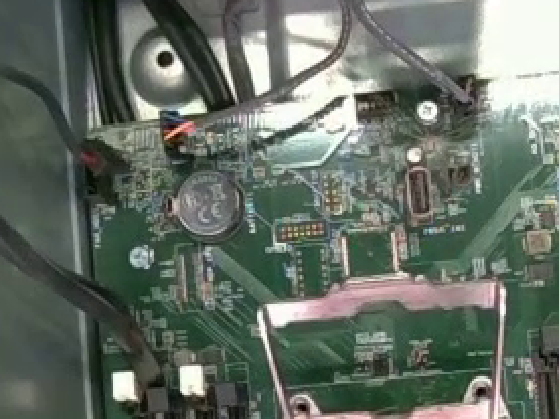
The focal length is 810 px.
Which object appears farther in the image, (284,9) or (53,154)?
(284,9)

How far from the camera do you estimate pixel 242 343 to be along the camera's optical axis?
249 millimetres

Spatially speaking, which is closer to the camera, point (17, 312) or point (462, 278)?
point (17, 312)

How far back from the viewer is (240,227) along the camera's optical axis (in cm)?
25.5

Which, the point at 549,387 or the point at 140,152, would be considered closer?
the point at 549,387

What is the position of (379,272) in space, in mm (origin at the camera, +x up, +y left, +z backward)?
(-20, -31, -248)

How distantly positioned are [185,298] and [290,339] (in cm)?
3.6

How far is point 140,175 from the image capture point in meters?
0.26

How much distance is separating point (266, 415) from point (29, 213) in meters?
0.09

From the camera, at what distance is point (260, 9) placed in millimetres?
283

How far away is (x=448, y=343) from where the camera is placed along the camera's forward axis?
0.24 metres

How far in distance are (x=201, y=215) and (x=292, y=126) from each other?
4.0 centimetres

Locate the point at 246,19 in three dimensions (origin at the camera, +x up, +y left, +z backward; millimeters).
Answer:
(63, 11, -284)

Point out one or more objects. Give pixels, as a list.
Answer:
- cpu cover (387,304)

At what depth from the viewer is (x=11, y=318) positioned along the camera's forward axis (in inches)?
8.11

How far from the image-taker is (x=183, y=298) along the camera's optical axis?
0.26 meters

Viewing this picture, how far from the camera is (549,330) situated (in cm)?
22.2

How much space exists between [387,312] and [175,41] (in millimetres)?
117
